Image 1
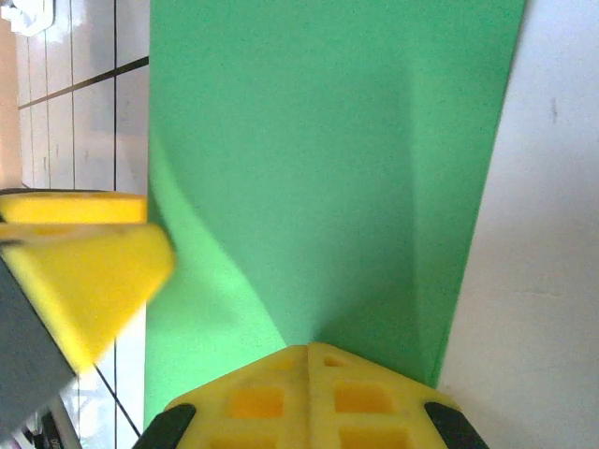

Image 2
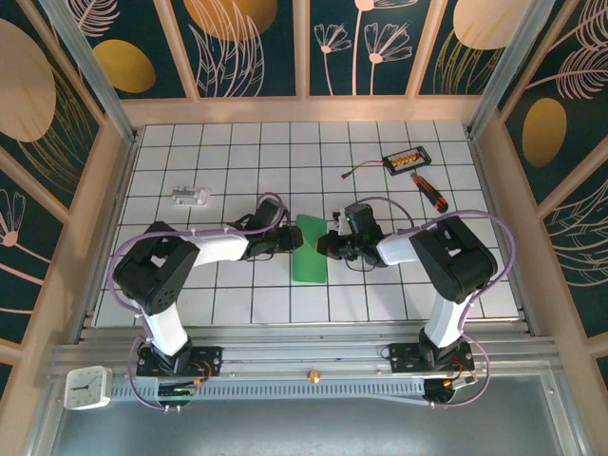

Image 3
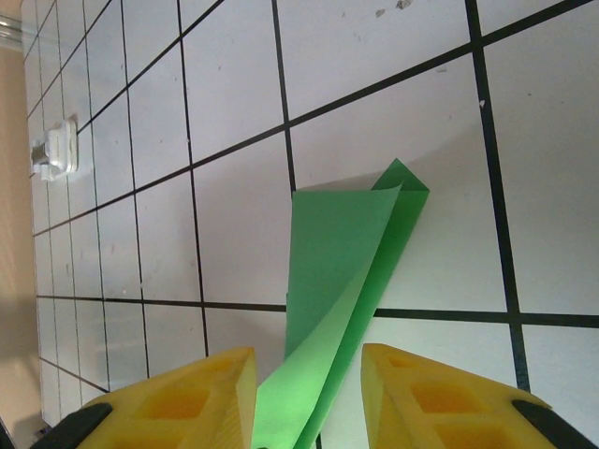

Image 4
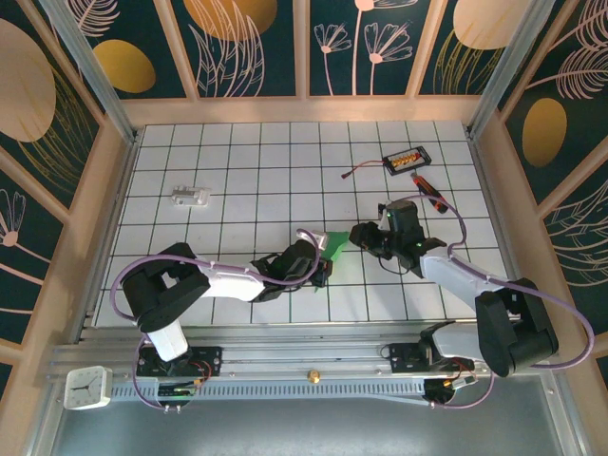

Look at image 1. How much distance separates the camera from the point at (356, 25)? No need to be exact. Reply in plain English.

Estimated at 8 cm.

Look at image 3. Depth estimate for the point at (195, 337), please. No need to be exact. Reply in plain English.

27 cm or so.

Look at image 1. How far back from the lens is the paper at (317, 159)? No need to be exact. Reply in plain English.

Its depth is about 9 cm.

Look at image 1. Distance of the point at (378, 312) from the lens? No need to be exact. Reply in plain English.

It's about 8 cm away.

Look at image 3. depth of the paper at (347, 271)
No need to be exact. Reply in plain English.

Maybe 18 cm.

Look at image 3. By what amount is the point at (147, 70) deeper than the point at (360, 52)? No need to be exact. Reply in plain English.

The point at (147, 70) is 15 cm farther back.

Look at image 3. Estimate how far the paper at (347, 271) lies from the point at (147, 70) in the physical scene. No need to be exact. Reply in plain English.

They're about 26 cm apart.

